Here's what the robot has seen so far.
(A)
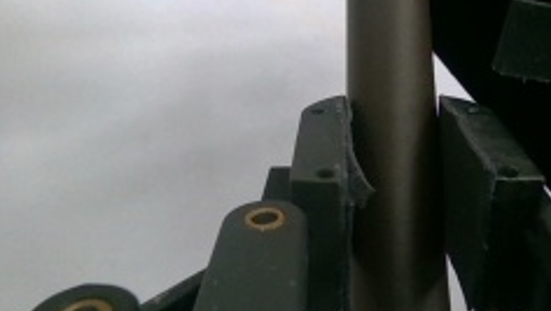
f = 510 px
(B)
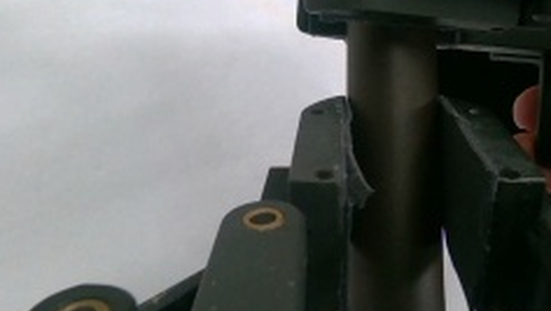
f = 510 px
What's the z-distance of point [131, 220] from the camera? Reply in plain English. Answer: The distance from the camera to point [131, 220] is 160 mm.
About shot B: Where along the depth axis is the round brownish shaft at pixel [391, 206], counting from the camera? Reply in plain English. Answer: The round brownish shaft at pixel [391, 206] sits 88 mm from the camera.
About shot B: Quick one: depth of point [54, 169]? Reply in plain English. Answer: The camera depth at point [54, 169] is 155 mm.
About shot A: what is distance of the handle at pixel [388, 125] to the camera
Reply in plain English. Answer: The estimated depth of the handle at pixel [388, 125] from the camera is 86 mm.
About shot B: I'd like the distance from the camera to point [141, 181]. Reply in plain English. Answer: Point [141, 181] appears at a camera distance of 170 mm.
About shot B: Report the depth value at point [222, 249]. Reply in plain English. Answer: The z-distance from the camera to point [222, 249] is 67 mm.
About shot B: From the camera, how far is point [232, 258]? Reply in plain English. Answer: Point [232, 258] appears at a camera distance of 65 mm.
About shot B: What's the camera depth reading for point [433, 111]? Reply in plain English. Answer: The depth of point [433, 111] is 92 mm.
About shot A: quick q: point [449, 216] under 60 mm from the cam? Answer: No
